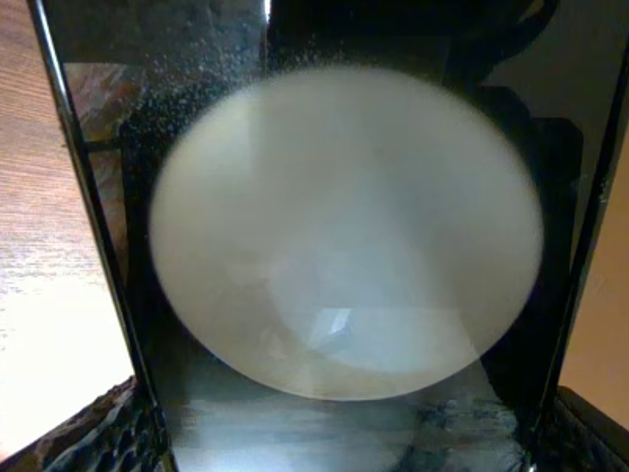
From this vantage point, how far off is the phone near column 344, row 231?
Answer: 7 centimetres
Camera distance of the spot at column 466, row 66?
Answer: 6 centimetres
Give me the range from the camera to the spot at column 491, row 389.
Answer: 8 centimetres
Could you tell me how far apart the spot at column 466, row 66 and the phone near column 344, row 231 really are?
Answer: 3 centimetres
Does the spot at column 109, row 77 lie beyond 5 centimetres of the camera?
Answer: Yes
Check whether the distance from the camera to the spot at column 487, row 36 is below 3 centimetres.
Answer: No
